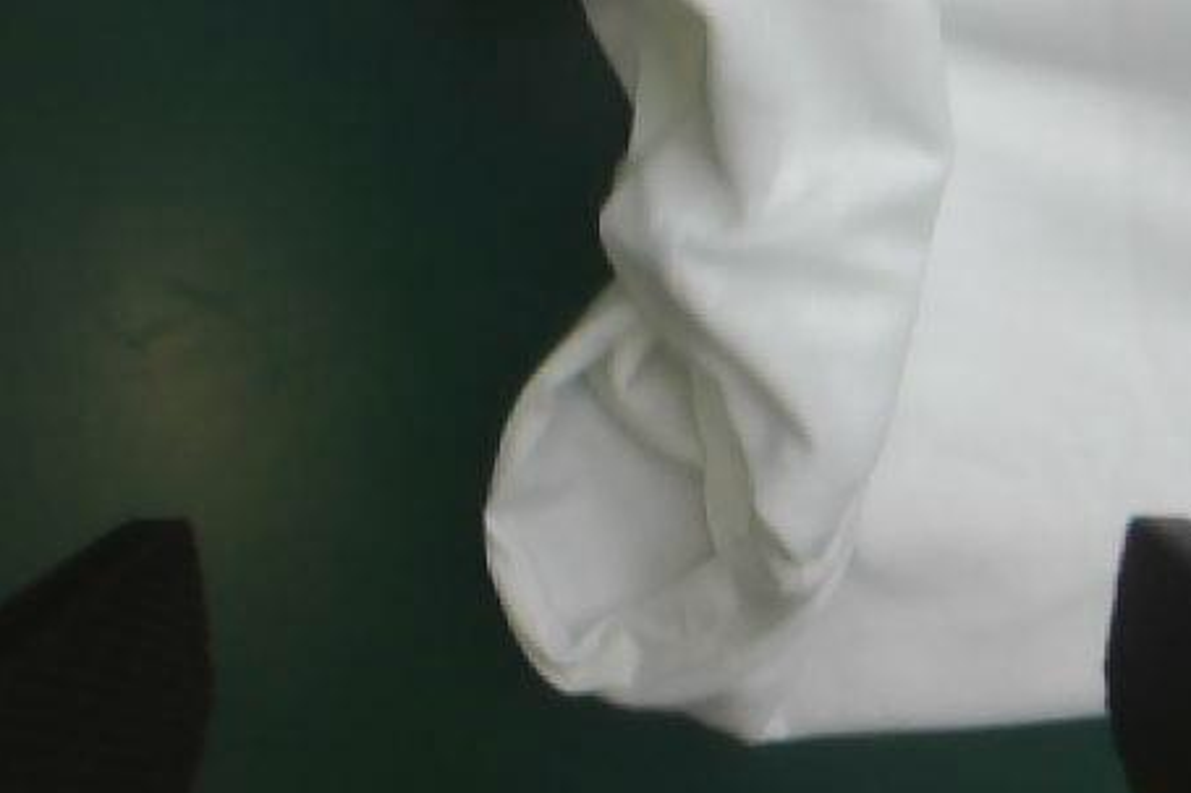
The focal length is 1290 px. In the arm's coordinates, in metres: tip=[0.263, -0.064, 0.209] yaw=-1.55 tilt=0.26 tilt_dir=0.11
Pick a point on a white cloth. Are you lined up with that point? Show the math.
White cloth: at (1050, 43)
Going straight down, the gripper lands at: (677, 362)
Gap right in the image ≈ 0.073 m
Gap up in the image ≈ 0.057 m
Image right, in the arm's axes = (cos(yaw), sin(yaw)) = (cos(-1.55), sin(-1.55)) = (0.021, -1.000)
Image up, in the arm's axes = (-sin(yaw), cos(yaw)) = (1.000, 0.021)
Move = gap right × image right + gap up × image up = 0.073 × (0.021, -1.000) + 0.057 × (1.000, 0.021) = (0.059, -0.072) m
Goal = tip + move = (0.263, -0.064) + (0.059, -0.072) = (0.322, -0.136) m
Length of the move = √(0.059² + (-0.072)²) = 0.093 m
Lined up (within 0.02 m)? 0.093 ≥ 0.02, so no
